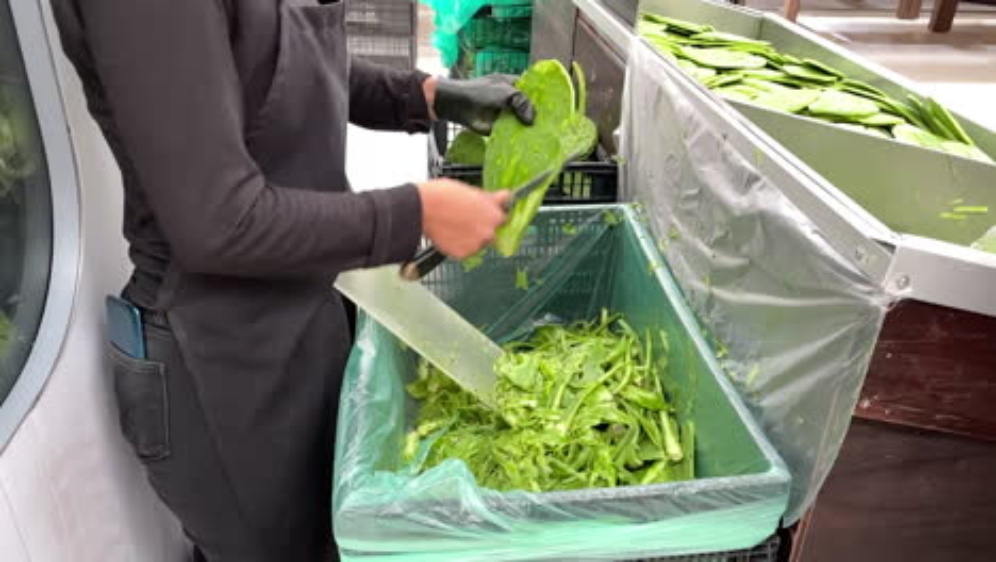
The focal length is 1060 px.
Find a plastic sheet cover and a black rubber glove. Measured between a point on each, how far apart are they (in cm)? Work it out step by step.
Plastic sheet cover: pixel (750, 273), depth ≈ 142.2 cm
Black rubber glove: pixel (482, 103), depth ≈ 163.4 cm
Gap in the image plane ≈ 44.9 cm
Depth gap = 163.4 - 142.2 = 21.2 cm
Total distance = √(gap in the image plane² + depth gap²) = √(44.9² + 21.2²) = 49.7 cm
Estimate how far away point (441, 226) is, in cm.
128.0
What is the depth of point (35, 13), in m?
1.429
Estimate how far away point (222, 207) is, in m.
1.153
